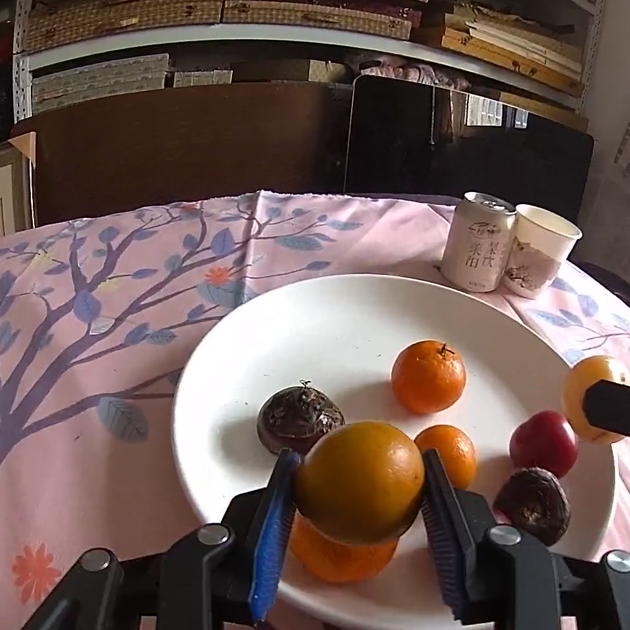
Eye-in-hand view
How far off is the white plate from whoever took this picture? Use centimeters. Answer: It's about 28.4 cm away.
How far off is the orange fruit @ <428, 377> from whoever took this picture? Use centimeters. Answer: It's about 22.4 cm away.
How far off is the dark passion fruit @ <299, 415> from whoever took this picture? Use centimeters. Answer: It's about 19.4 cm away.
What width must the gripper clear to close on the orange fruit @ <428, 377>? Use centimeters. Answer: I'd put it at 4.5 cm.
